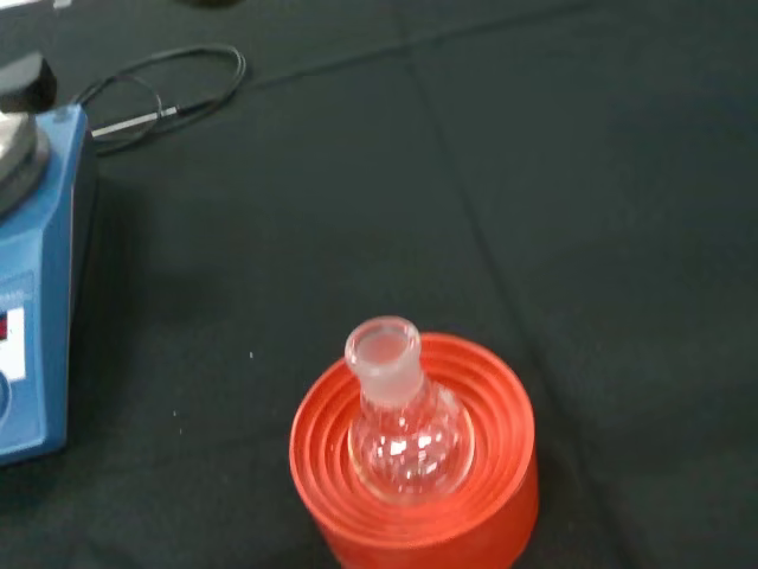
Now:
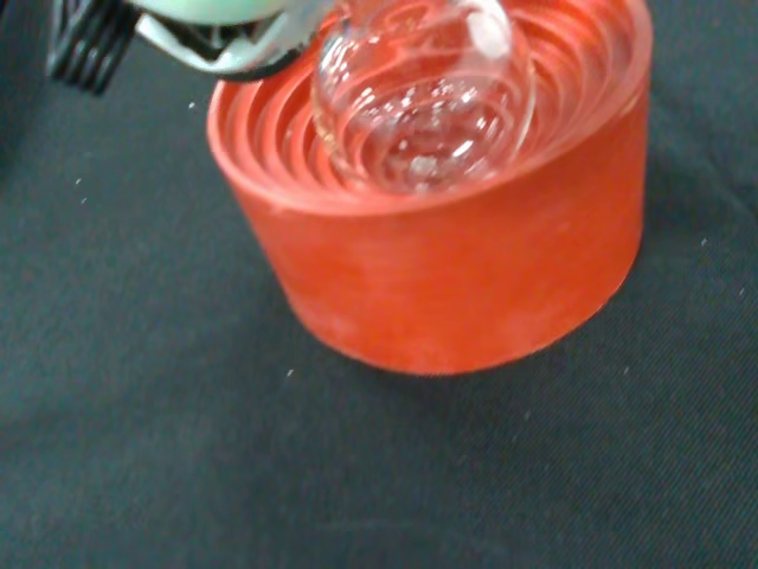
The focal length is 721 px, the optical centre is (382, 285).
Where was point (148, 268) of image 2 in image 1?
[231, 500]
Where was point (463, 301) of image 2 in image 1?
out of view
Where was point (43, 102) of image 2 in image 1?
[137, 334]
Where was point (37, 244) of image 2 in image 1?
[151, 470]
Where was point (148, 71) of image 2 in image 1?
[215, 315]
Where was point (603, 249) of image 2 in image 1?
[510, 541]
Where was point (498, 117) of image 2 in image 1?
[454, 462]
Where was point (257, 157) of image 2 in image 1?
[315, 472]
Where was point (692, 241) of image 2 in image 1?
[566, 519]
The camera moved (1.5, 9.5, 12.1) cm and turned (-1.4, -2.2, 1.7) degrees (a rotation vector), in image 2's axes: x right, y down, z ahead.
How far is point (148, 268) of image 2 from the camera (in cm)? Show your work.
Same point in image 1: (231, 500)
Lens distortion: small
Corrected for the turn = (231, 500) rotated by (1.4, 2.2, -1.7) degrees = (267, 483)
Parallax in y = 483 - 268 = 215 px
Pixels from centre = 483 - 285 = 198 px
Depth = (focal length × move down - pixels from centre × move ahead) / parallax = (721 × 9.5 - 198 × 12.1) / 215 = (6849.5 - 2395.8) / 215 = 4453.7 / 215 = 20.7 cm
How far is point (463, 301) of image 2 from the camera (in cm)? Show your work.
Same point in image 1: out of view, so can't triangulate
Estimated depth ≈ 14.3 cm
